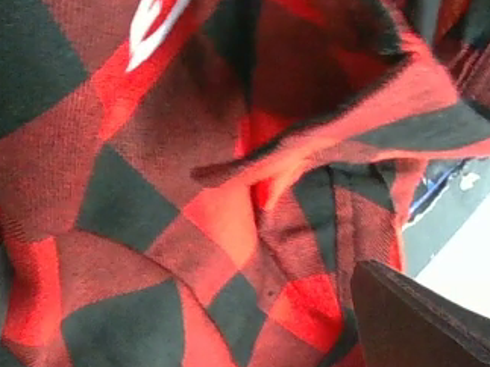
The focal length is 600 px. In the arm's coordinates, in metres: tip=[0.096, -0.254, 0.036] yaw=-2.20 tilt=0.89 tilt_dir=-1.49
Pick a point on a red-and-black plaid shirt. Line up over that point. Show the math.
Red-and-black plaid shirt: pixel (207, 41)
Going straight down, the gripper lands at: (160, 259)
Offset right in the picture ≈ 0.009 m
Offset up in the picture ≈ 0.054 m
Picture right, in the arm's axes = (cos(yaw), sin(yaw)) = (cos(-2.20), sin(-2.20)) = (-0.589, -0.808)
Picture up, in the arm's axes = (-sin(yaw), cos(yaw)) = (0.808, -0.589)
Move = offset right × picture right + offset up × picture up = 0.009 × (-0.589, -0.808) + 0.054 × (0.808, -0.589) = (0.038, -0.039) m
New position = tip + move = (0.096, -0.254) + (0.038, -0.039) = (0.134, -0.293) m
Distance to move = √(0.038² + (-0.039)²) = 0.054 m
Lined up before moving (within 0.02 m)? 0.054 ≥ 0.02, so no
